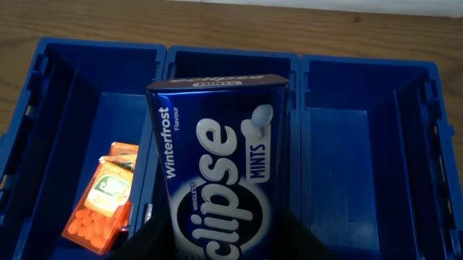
If a hook dragged the blue tray @ (372, 196) horizontally until it lined up with the picture's centre, would it move right or left?
[A] left [B] right
[A] left
Moving sideways at a steady speed, the blue tray @ (372, 196) would exit the picture quickest by heading which way, right or left?
[A] left [B] right
[B] right
